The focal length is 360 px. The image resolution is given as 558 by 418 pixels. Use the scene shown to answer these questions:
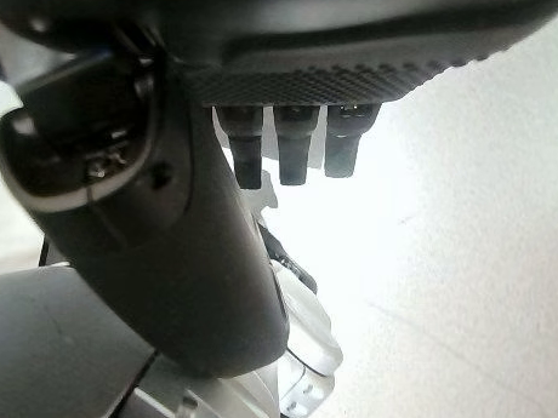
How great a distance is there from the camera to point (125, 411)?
9.5 cm

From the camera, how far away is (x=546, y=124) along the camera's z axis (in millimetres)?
541

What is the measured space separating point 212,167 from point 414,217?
519 millimetres

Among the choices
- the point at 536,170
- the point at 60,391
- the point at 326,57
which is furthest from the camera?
the point at 536,170

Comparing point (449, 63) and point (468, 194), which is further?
point (468, 194)

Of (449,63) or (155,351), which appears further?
(155,351)

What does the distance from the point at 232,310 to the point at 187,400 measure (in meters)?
0.038

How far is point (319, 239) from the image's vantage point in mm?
547

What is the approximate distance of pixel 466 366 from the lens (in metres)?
0.544

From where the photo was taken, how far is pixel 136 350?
0.102 meters

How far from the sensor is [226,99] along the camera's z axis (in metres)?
0.077

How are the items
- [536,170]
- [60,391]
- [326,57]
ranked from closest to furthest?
[326,57], [60,391], [536,170]

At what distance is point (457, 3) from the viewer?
0.175 feet

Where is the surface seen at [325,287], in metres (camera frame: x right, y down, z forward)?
(0.071, 0.121, 0.552)

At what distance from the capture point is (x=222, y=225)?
77 mm

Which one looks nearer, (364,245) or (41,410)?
(41,410)

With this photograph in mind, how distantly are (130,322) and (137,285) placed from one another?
0.047 ft

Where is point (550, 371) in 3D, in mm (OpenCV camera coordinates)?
(398, 240, 534)

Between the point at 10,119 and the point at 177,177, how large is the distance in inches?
1.04

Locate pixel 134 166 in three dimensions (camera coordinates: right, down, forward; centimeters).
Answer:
(-2.2, -0.6, 5.6)

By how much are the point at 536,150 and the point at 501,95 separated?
0.092m

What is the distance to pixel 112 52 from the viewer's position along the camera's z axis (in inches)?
2.01
